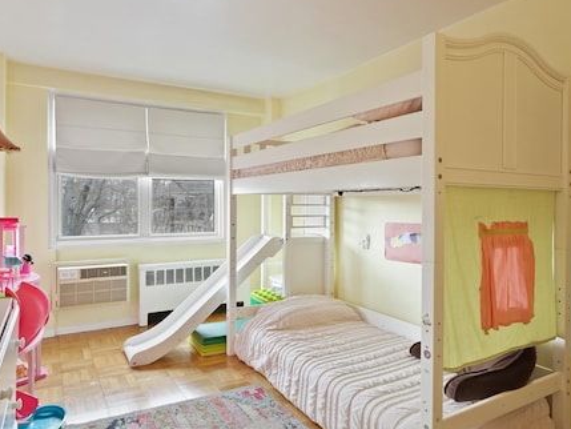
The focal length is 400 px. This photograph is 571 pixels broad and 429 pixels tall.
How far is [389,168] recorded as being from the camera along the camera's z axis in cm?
183

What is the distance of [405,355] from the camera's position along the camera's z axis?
275 cm

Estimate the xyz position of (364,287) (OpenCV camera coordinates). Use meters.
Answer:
(0.71, 0.66, 3.68)

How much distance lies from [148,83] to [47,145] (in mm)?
1147

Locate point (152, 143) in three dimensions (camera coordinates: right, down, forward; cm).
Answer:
(-141, -76, 414)

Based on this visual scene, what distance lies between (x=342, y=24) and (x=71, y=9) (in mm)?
1818

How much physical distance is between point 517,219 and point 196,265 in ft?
10.5

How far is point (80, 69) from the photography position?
3628 millimetres

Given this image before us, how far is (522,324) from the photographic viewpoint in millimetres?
2017

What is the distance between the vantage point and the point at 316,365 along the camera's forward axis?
253 centimetres

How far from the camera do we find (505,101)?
1839 millimetres

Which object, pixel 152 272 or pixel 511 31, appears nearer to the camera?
pixel 511 31

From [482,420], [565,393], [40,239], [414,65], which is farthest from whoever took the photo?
[40,239]

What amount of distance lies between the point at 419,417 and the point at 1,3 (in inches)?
131

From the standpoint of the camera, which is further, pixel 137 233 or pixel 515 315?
pixel 137 233

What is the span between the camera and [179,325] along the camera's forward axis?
130 inches

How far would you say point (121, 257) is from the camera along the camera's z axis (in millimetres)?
4029

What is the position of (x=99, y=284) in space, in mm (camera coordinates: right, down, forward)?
(-1836, 684, 3871)

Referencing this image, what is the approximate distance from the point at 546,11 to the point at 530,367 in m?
1.96

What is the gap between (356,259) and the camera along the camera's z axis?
12.4ft

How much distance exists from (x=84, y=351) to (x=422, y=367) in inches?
115

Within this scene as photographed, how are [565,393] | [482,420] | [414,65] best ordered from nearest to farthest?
[482,420], [565,393], [414,65]

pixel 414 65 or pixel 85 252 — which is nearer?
pixel 414 65
